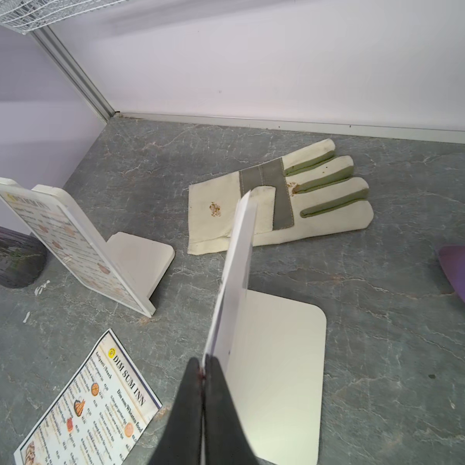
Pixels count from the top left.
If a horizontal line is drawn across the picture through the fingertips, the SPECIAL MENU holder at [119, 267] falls above it.
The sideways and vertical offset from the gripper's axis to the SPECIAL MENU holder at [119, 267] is 9.9 cm left and 9.1 cm down.
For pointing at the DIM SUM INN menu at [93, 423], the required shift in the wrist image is down.
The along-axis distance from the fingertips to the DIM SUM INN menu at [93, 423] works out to 13.8 cm.
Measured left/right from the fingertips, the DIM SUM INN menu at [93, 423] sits 14.4 cm left.
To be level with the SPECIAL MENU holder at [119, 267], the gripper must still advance 19.4 cm.
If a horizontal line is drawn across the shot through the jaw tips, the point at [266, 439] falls below it.
